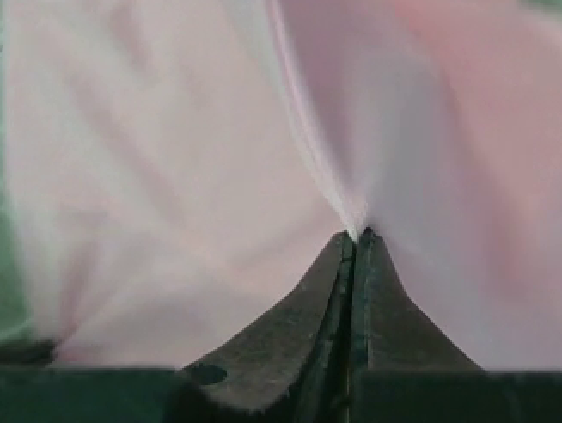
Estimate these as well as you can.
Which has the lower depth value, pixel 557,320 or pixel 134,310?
pixel 557,320
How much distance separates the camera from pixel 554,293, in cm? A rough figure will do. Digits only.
31
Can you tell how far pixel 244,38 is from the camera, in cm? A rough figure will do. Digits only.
35
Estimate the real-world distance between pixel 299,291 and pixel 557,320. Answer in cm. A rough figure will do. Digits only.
24
